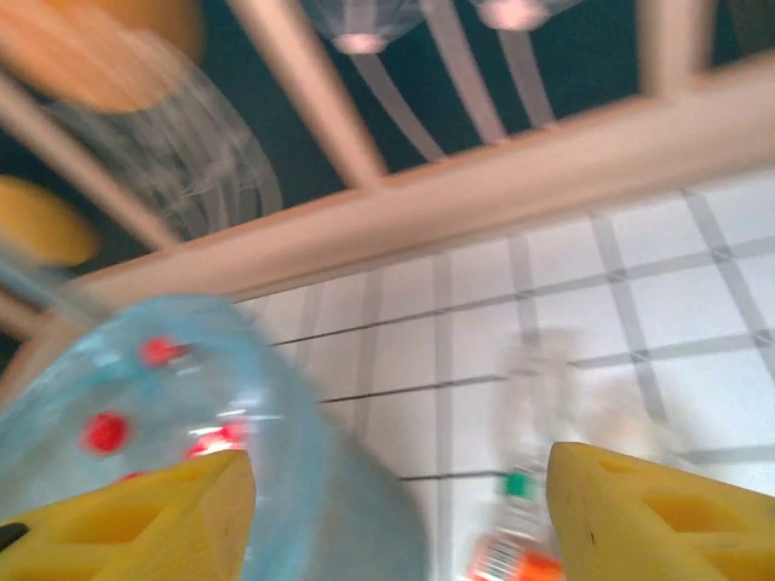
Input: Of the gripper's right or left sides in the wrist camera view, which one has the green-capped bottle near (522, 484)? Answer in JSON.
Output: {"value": "right"}
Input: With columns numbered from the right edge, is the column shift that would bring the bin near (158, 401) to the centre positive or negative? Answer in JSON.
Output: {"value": "negative"}
